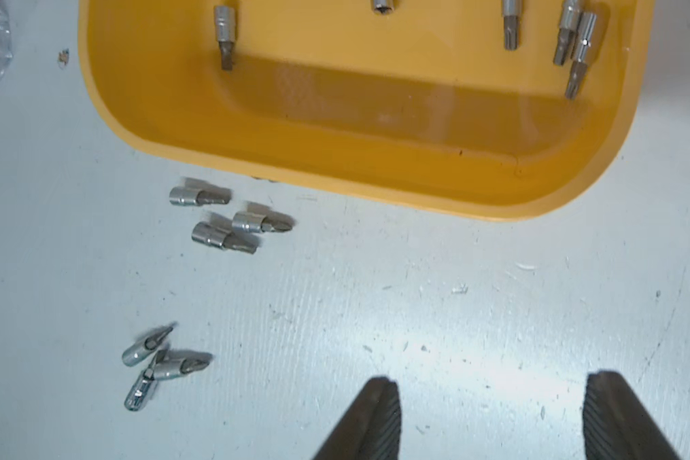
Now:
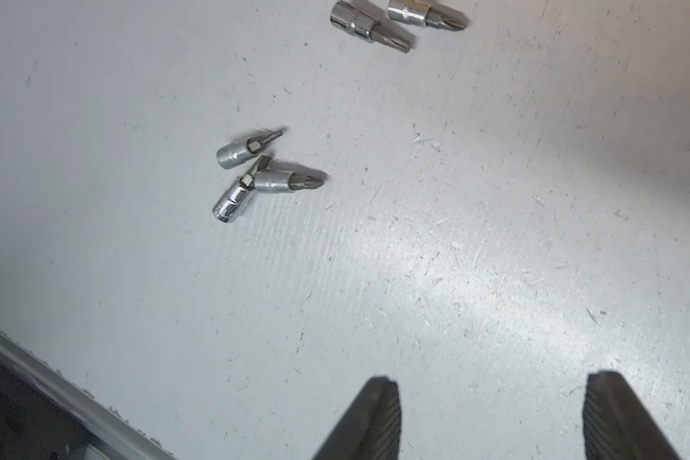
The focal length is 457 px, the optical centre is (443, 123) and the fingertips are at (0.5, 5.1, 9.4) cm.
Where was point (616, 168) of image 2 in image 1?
[414, 314]
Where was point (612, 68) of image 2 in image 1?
[398, 241]
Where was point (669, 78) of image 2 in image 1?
[436, 243]
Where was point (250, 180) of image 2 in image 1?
[151, 372]
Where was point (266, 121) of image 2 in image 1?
[160, 319]
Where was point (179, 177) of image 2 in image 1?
[98, 376]
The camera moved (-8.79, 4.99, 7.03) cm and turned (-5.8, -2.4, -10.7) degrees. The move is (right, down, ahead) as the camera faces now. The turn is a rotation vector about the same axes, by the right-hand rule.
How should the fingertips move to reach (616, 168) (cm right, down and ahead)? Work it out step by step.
Same point in image 1: (414, 314)
Lens distortion: small
With the camera's turn undone = (414, 314) rotated by (5.8, 2.4, 10.7) degrees = (404, 255)
Disparity in x = 404 - 616 = -212 px
Pixels from centre = 404 - 443 = -39 px
Depth = (focal length * move right - pixels from centre * move ahead) / disparity = (457 * (-8.79) - (-39) * 7.03) / (-212) = (-4017.03 - (-274.17)) / (-212) = -3742.86 / (-212) = 17.7 cm
Right of the camera = (x - centre x) * depth / focal length = (616 - 443) * 17.7 / 457 = 6.7 cm
Down from the camera = (y - centre y) * depth / focal length = (168 - 123) * 17.7 / 457 = 1.7 cm
From the fingertips = (right, down, depth) - fingertips = (6.7, 1.7, 17.7) - (0.5, 5.1, 9.4) = (6.2, -3.4, 8.3) cm
Between the fingers? no
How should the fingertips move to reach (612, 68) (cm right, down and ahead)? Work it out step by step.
Same point in image 1: (398, 241)
Lens distortion: small
With the camera's turn undone = (398, 241) rotated by (5.8, 2.4, 10.7) degrees = (402, 184)
Disparity in x = 402 - 612 = -210 px
Pixels from centre = 402 - 443 = -41 px
Depth = (focal length * move right - pixels from centre * move ahead) / disparity = (457 * (-8.79) - (-41) * 7.03) / (-210) = (-4017.03 - (-288.23)) / (-210) = -3728.8 / (-210) = 17.8 cm
Right of the camera = (x - centre x) * depth / focal length = (612 - 443) * 17.8 / 457 = 6.6 cm
Down from the camera = (y - centre y) * depth / focal length = (68 - 123) * 17.8 / 457 = -2.1 cm
From the fingertips = (right, down, depth) - fingertips = (6.6, -2.1, 17.8) - (0.5, 5.1, 9.4) = (6.1, -7.2, 8.4) cm
Between the fingers? no
